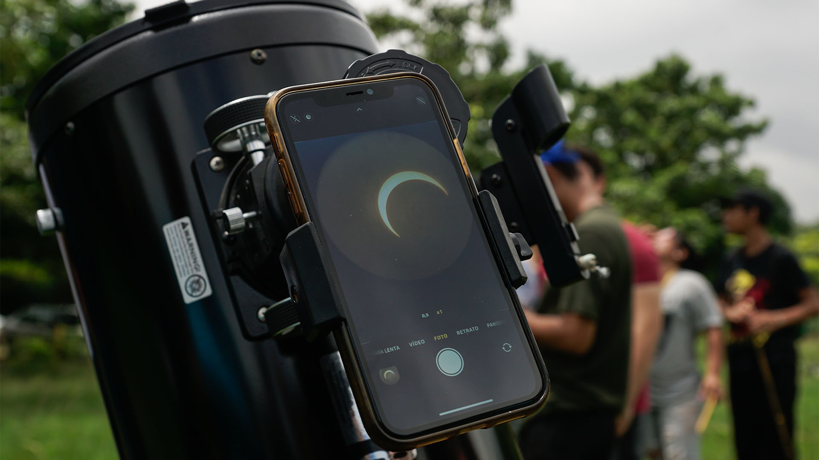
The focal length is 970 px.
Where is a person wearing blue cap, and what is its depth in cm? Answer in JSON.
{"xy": [584, 324], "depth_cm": 287.5}
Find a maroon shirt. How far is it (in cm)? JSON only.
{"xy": [642, 276], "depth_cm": 343.5}
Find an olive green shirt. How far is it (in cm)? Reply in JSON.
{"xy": [608, 316], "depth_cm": 296.7}
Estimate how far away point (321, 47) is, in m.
1.85
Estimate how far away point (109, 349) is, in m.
1.82
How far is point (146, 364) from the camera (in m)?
1.78
